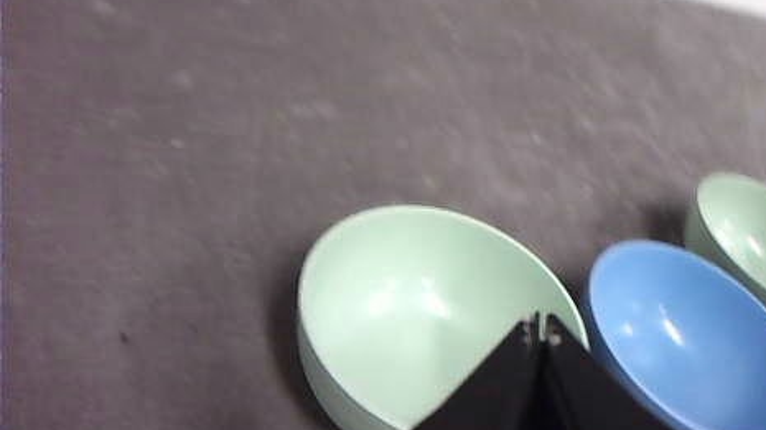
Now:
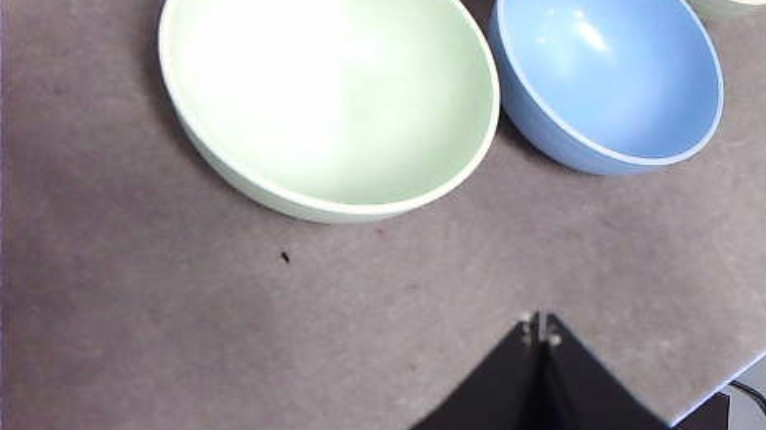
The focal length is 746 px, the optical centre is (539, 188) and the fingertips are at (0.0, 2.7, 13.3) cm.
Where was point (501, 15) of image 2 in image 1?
[592, 295]
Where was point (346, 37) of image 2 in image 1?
[448, 304]
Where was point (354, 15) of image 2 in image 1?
[458, 286]
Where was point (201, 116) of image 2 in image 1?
[323, 347]
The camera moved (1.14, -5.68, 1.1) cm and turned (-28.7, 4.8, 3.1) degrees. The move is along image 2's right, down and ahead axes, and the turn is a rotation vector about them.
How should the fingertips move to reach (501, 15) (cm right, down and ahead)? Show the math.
In image 1: (592, 295)
Lens distortion: small
With the camera's turn undone = (592, 295) rotated by (28.7, -4.8, -3.1) degrees = (525, -93)
Shift in y = -93 - 15 = -108 px
Pixels from centre = -93 - 188 = -281 px
Depth = (focal length * move down - pixels from centre * move ahead) / shift = (746 * (-5.68) - (-281) * 1.1) / (-108) = (-4237.28 - (-309.1)) / (-108) = -3928.18 / (-108) = 36.4 cm
Right of the camera = (x - centre x) * depth / focal length = (501 - 539) * 36.4 / 746 = -1.9 cm
Down from the camera = (y - centre y) * depth / focal length = (15 - 188) * 36.4 / 746 = -8.4 cm
Offset = (right, down, depth) - fingertips = (-1.9, -8.4, 36.4) - (0.0, 2.7, 13.3) = (-1.9, -11.1, 23.1) cm
Would the fingertips close on that exact spot? no
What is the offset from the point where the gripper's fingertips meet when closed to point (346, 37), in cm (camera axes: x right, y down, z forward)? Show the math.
In image 1: (448, 304)
Lens distortion: small
With the camera's turn undone = (448, 304) rotated by (28.7, -4.8, -3.1) degrees = (372, -75)
Shift in y = -75 - 37 = -112 px
Pixels from centre = -75 - 188 = -263 px
Depth = (focal length * move down - pixels from centre * move ahead) / shift = (746 * (-5.68) - (-263) * 1.1) / (-112) = (-4237.28 - (-289.3)) / (-112) = -3947.98 / (-112) = 35.2 cm
Right of the camera = (x - centre x) * depth / focal length = (346 - 539) * 35.2 / 746 = -9.1 cm
Down from the camera = (y - centre y) * depth / focal length = (37 - 188) * 35.2 / 746 = -7.1 cm
Offset = (right, down, depth) - fingertips = (-9.1, -7.1, 35.2) - (0.0, 2.7, 13.3) = (-9.1, -9.8, 21.9) cm
Would the fingertips close on that exact spot? no
